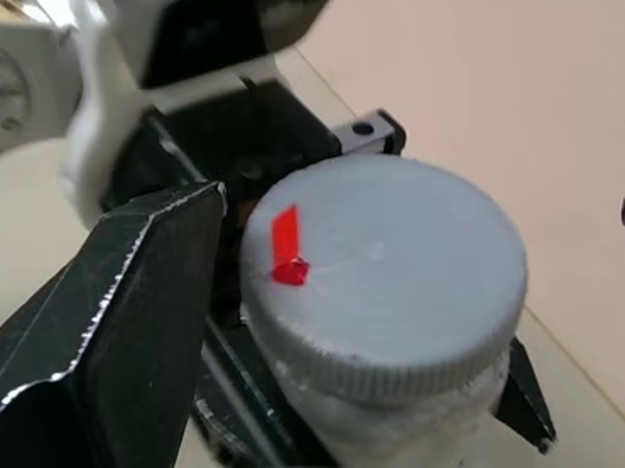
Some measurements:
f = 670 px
(1) Tell me how wide the round grey lid at [385, 266] is. (in inches) Digits only.
Solution: 1.8
